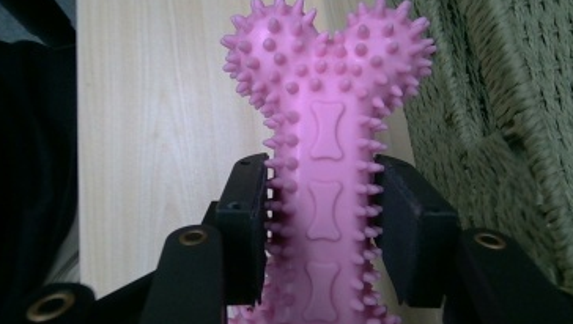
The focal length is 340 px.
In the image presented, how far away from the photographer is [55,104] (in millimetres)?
348

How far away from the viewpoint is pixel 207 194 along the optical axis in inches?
9.57

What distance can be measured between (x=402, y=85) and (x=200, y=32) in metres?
0.225

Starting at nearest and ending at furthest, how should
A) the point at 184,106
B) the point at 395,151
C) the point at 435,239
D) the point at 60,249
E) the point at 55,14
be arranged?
the point at 435,239 < the point at 395,151 < the point at 184,106 < the point at 60,249 < the point at 55,14

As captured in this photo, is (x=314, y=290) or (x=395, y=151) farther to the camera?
(x=395, y=151)

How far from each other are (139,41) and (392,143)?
211 millimetres

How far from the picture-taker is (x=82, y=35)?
10.86 inches

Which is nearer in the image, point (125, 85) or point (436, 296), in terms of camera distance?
point (436, 296)

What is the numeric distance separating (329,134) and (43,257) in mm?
345

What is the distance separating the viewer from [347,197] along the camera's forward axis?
0.076m

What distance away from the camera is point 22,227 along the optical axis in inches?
12.16

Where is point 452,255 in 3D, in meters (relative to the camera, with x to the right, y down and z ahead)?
(0.034, 0.019, 0.069)

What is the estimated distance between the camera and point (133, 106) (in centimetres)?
26.1

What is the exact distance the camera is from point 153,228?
242 mm

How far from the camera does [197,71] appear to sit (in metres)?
0.261

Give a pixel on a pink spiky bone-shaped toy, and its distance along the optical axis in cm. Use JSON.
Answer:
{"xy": [323, 162], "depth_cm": 7.7}

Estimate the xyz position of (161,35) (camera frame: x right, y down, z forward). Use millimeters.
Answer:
(-100, -101, 270)

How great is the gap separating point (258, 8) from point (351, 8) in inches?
8.05
